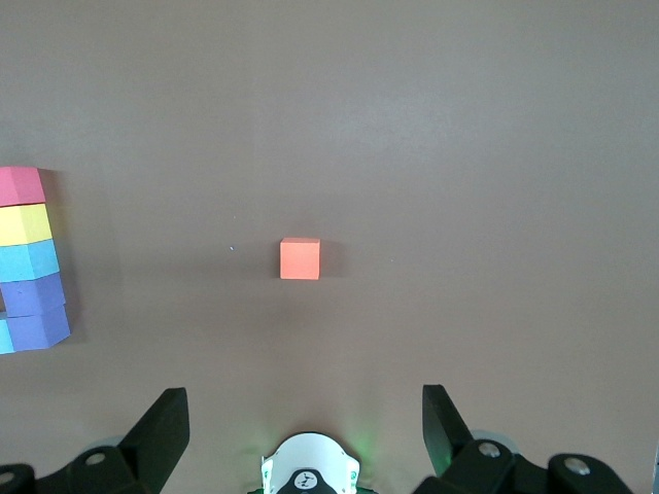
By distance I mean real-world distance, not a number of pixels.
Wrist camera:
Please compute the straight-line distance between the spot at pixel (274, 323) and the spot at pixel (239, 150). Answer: 0.311 m
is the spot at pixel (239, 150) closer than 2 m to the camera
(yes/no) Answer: yes
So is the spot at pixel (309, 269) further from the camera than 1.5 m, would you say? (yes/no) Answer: no
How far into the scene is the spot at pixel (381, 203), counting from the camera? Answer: 0.686 m
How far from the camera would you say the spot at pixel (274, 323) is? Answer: 0.726 m
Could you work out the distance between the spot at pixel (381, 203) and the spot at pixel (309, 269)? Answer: 0.169 m
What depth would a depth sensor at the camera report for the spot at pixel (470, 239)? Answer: 0.696 m
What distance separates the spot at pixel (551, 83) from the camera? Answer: 0.648 m
